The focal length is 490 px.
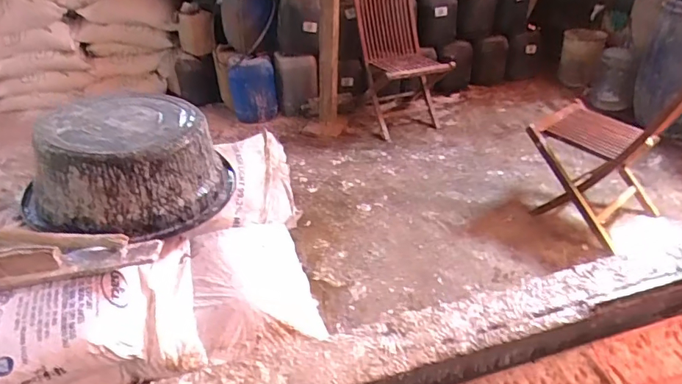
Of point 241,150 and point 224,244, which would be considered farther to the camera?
point 241,150

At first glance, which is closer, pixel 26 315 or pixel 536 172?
pixel 26 315

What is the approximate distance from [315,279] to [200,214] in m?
0.646

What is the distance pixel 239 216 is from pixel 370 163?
1126mm

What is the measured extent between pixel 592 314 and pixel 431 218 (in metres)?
1.005

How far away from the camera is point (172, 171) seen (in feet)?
4.828

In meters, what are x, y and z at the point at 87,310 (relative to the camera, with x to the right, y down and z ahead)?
(-0.652, 0.304, 1.263)

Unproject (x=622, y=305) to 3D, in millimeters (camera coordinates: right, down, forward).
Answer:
(818, 329, 1423)

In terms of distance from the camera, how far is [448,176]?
2587mm

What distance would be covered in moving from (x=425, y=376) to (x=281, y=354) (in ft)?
1.367

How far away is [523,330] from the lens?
1378mm

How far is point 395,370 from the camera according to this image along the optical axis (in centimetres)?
128.8

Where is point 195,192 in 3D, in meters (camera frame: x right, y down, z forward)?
(-0.467, 0.001, 1.570)

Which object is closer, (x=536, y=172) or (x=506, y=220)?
(x=506, y=220)

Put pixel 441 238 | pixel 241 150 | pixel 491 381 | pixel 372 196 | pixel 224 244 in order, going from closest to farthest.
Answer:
pixel 491 381 → pixel 224 244 → pixel 241 150 → pixel 441 238 → pixel 372 196

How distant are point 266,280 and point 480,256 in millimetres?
927

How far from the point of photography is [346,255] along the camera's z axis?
2.164 metres

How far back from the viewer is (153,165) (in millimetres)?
1419

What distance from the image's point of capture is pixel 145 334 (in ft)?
4.269

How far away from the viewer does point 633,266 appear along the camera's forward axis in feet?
4.988

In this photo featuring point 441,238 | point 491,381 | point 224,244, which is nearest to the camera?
point 491,381

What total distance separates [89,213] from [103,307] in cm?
29.9

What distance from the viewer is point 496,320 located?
1397 millimetres
